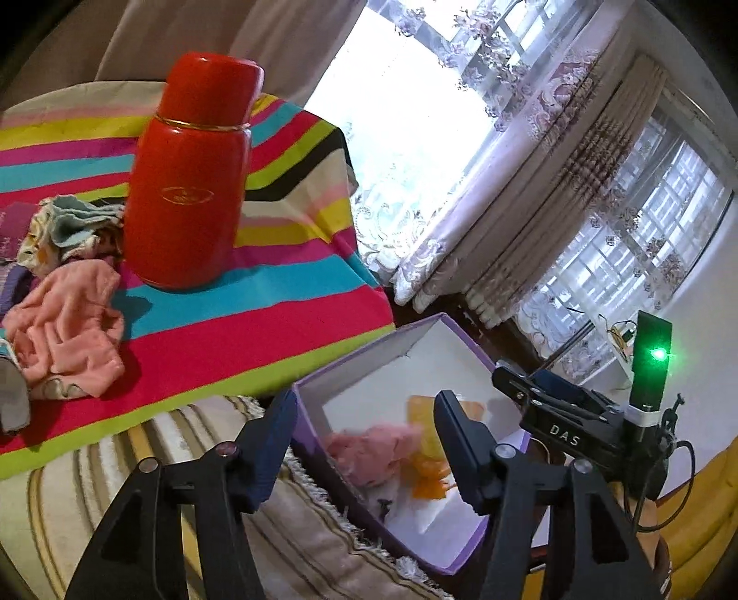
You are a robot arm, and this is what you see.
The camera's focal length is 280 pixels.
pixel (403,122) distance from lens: 77 centimeters
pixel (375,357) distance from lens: 38 centimeters
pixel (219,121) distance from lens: 17 centimeters
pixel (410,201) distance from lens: 117 centimeters
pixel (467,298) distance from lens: 180 centimeters
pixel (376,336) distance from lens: 35 centimeters
